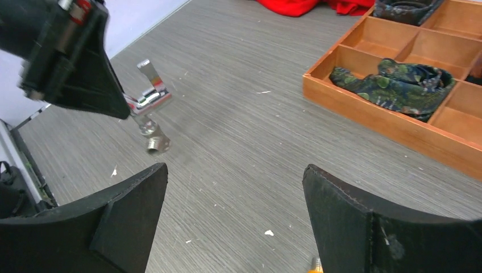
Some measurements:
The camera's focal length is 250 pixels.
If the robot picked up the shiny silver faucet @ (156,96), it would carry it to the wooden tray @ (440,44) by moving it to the right in the frame.
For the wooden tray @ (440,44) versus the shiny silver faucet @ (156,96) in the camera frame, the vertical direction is up.
